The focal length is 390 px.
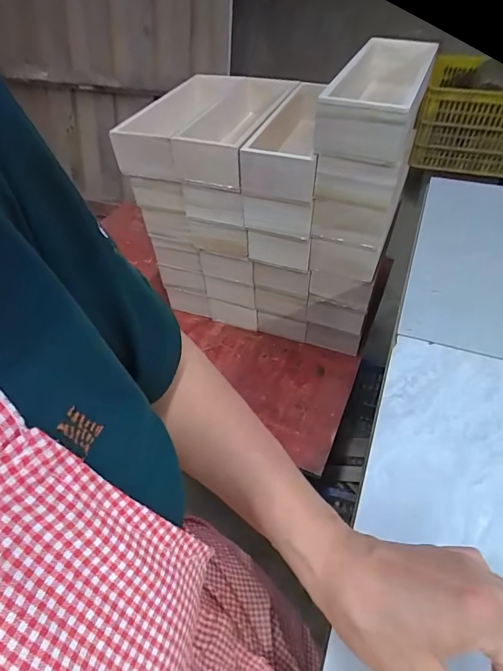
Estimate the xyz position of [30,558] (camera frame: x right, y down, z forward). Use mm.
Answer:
(-67, 68, 118)

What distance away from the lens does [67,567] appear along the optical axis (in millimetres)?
125

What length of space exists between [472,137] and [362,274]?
1380mm

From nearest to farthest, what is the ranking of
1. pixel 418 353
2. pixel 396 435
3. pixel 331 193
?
pixel 396 435, pixel 418 353, pixel 331 193

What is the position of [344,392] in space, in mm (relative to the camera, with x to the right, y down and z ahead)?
(163, 100, 682)

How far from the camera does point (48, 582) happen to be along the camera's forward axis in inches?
4.71

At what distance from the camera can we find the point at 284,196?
1.728ft

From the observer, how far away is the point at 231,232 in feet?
2.030

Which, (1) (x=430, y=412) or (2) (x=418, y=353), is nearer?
(1) (x=430, y=412)

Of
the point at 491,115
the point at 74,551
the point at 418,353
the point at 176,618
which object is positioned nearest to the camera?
the point at 74,551

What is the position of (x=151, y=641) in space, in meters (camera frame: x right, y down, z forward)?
(-0.036, 0.111, 0.140)

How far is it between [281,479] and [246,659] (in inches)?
5.78

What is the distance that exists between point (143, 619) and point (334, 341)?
0.632m

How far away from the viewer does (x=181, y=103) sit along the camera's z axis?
2.349 ft

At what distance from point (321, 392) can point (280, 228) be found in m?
0.295

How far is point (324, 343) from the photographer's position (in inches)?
29.45

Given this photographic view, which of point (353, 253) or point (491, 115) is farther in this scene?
point (491, 115)

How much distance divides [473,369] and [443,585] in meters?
0.275

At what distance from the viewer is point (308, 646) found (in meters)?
0.345

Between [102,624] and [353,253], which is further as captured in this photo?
[353,253]

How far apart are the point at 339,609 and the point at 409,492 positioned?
159 mm

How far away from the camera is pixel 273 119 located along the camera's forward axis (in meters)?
0.593

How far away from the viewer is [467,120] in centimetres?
151.1
